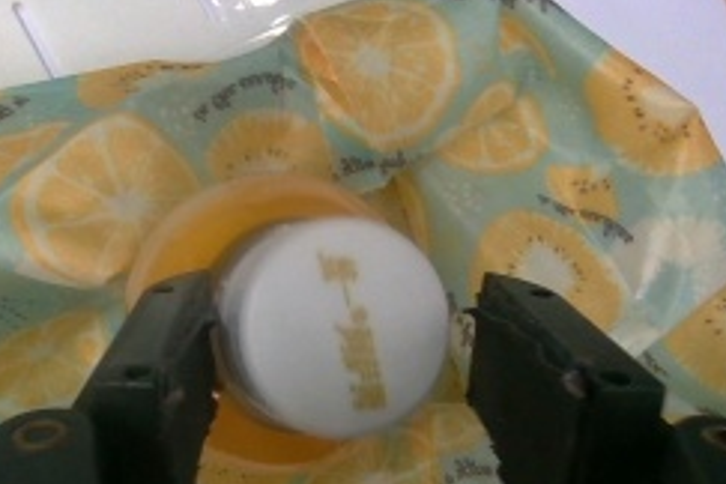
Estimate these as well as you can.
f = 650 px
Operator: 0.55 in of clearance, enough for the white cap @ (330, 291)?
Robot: No.
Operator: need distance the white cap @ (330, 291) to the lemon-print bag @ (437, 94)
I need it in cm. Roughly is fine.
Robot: 13 cm
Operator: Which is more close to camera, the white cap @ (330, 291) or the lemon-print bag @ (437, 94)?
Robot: The white cap, it seems.
